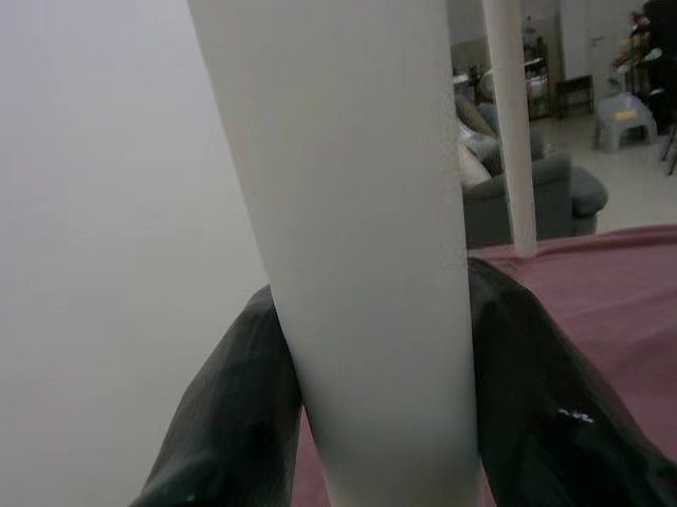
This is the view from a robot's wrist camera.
The spot at x=367, y=339 closer than 1in to the lens?

no

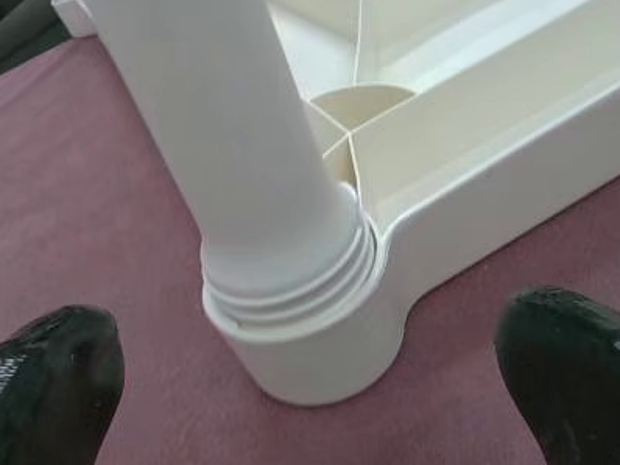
The spot at x=452, y=236 closer than 4in to the lens?

no

